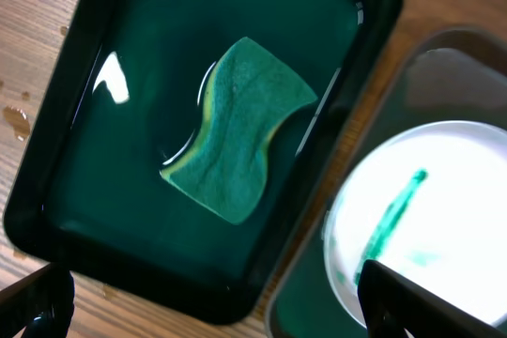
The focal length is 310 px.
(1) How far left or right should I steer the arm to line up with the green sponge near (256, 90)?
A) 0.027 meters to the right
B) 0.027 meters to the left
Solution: A
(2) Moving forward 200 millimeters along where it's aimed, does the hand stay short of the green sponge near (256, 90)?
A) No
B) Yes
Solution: A
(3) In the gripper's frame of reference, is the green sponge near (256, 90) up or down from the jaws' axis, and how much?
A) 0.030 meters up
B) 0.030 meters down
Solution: A
